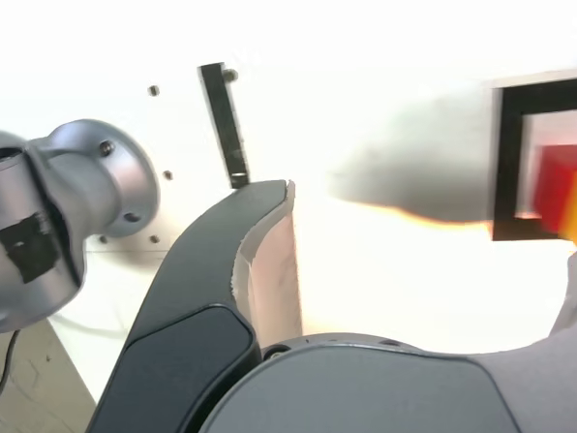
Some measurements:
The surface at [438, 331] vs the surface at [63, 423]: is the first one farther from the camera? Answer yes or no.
No.

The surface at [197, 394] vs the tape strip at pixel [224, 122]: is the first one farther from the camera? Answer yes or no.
No.

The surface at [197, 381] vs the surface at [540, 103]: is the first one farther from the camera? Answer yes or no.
No.

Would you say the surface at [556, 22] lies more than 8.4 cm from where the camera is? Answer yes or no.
Yes.

